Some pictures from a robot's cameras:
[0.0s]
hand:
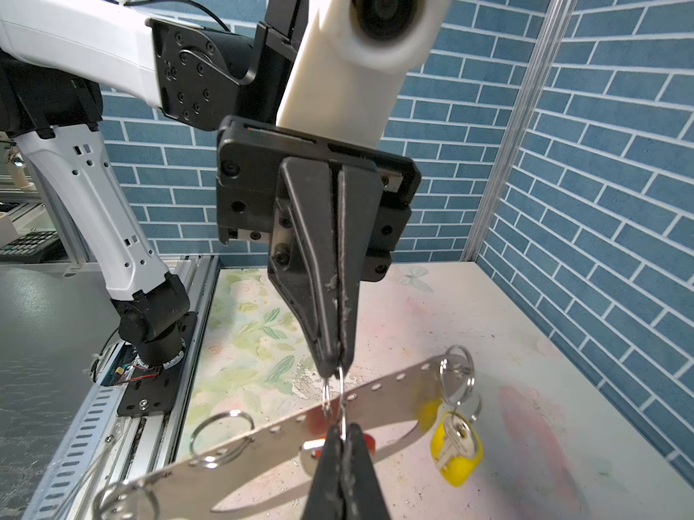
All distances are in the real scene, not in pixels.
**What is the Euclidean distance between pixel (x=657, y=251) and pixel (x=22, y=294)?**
around 1142 mm

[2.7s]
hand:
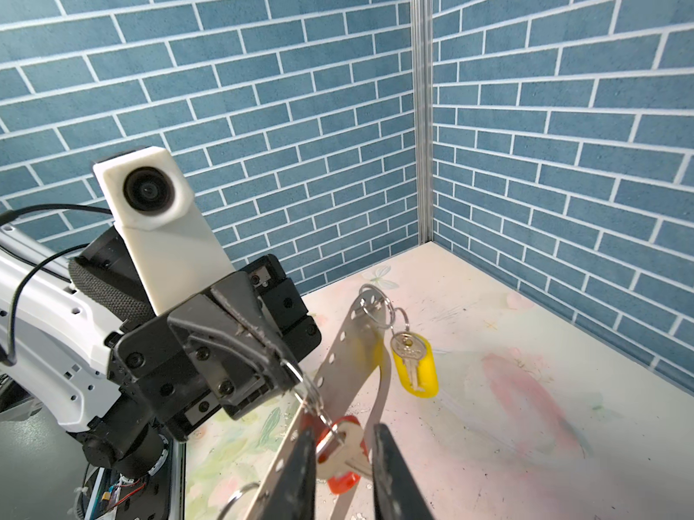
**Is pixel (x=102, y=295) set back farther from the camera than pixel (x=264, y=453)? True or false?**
false

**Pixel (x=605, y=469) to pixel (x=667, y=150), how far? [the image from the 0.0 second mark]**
around 466 mm

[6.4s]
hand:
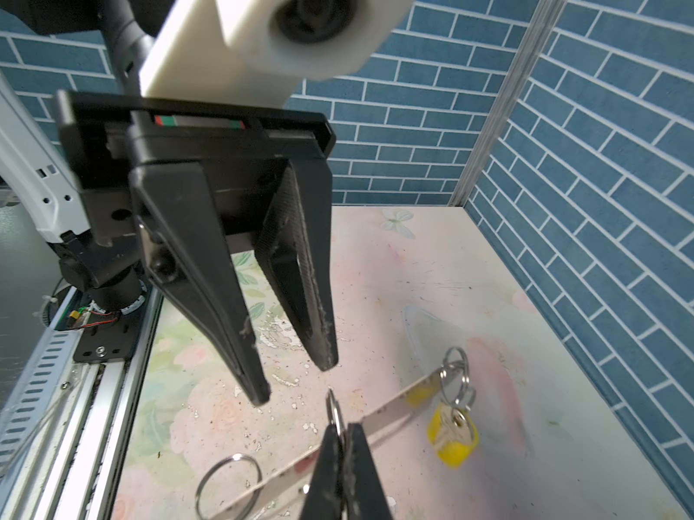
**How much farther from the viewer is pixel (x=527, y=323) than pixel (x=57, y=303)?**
around 146 mm

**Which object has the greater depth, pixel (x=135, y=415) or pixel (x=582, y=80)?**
pixel (x=582, y=80)

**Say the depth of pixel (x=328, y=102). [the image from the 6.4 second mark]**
around 626 mm

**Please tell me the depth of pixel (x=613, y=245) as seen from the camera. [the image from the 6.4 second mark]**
around 504 mm

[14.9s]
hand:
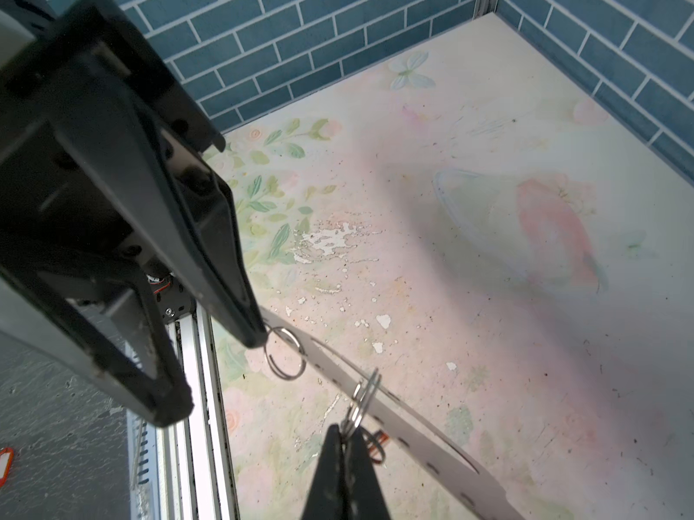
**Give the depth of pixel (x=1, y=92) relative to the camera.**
around 80 mm

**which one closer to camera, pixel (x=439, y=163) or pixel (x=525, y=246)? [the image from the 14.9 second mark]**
pixel (x=525, y=246)

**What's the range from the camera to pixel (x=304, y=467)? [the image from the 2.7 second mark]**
around 72 mm

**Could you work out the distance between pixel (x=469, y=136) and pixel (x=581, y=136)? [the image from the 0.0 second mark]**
around 219 mm

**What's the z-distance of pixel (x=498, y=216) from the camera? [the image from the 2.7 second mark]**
around 670 mm

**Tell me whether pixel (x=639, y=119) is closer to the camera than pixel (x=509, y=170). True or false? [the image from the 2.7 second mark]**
true

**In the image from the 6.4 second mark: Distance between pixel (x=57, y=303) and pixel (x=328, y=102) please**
around 579 mm

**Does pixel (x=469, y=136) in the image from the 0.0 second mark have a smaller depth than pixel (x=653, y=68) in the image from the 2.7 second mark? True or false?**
false

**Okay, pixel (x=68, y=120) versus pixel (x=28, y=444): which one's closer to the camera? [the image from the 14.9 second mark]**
pixel (x=68, y=120)

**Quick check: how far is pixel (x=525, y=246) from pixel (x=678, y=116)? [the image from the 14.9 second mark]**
around 278 mm

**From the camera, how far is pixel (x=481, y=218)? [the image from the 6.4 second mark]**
around 801 mm

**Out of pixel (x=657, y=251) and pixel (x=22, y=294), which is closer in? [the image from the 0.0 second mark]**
pixel (x=657, y=251)

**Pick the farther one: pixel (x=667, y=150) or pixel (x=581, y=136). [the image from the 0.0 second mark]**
pixel (x=581, y=136)

